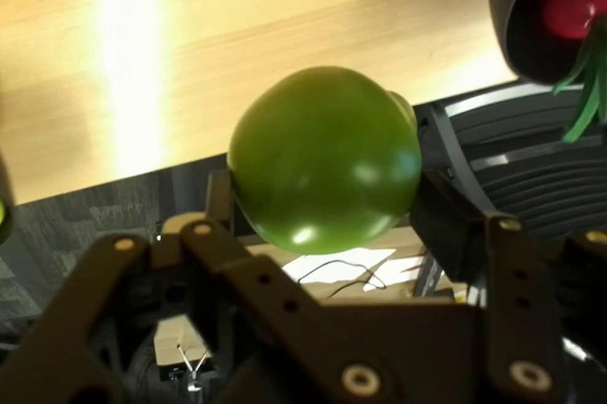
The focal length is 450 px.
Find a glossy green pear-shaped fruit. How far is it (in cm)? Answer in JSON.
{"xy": [325, 148], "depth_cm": 13.4}
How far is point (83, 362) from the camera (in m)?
0.078
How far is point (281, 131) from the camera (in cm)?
13.9
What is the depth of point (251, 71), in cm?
29.6
